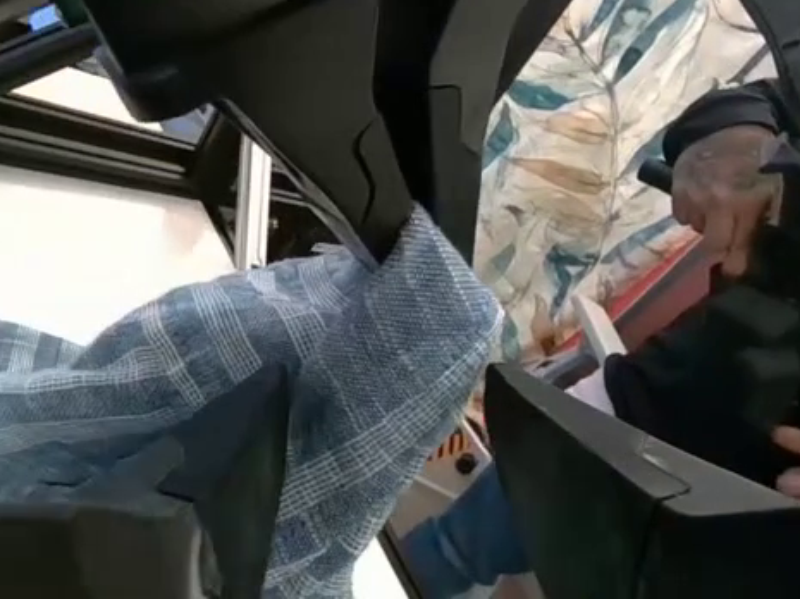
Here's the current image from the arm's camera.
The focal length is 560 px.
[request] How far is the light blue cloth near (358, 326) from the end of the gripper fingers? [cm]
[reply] Estimated at 1.4 centimeters.
